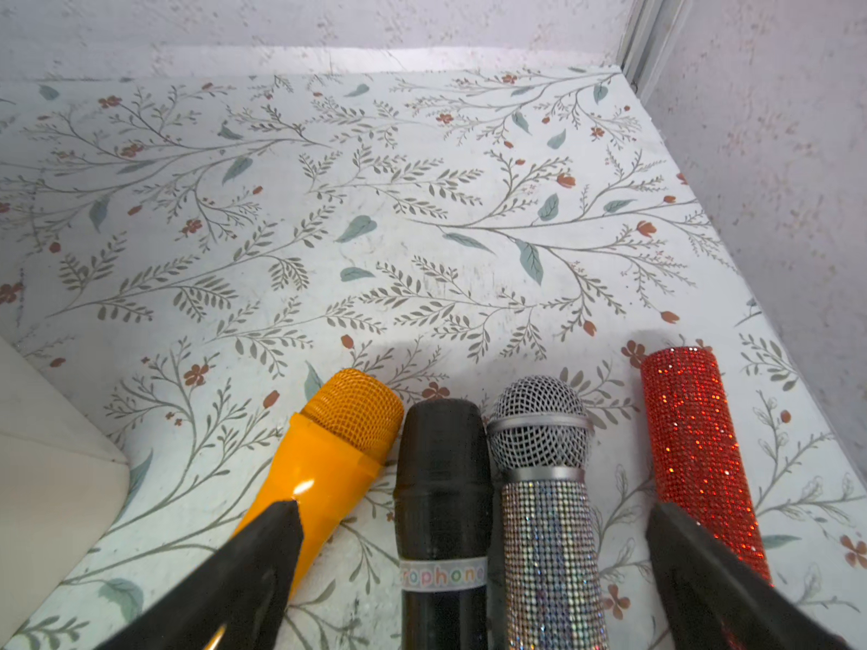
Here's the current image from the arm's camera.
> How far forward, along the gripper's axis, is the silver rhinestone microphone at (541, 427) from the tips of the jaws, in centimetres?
Estimated 6.3 centimetres.
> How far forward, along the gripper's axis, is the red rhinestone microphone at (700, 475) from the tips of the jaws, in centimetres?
Estimated 5.8 centimetres.
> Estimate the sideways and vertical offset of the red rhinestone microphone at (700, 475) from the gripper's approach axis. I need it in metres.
To line the gripper up with the red rhinestone microphone at (700, 475) in its own frame, it should move 0.104 metres to the right and 0.048 metres down.
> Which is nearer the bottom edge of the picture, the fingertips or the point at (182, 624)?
The point at (182, 624) is nearer the bottom of the picture than the fingertips.
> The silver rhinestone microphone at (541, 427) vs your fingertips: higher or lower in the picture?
The silver rhinestone microphone at (541, 427) is higher in the picture.
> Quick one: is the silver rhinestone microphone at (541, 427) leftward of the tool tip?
No
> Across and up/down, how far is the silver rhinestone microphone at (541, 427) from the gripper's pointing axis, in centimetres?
Move 2.9 centimetres to the right and 2.5 centimetres down.
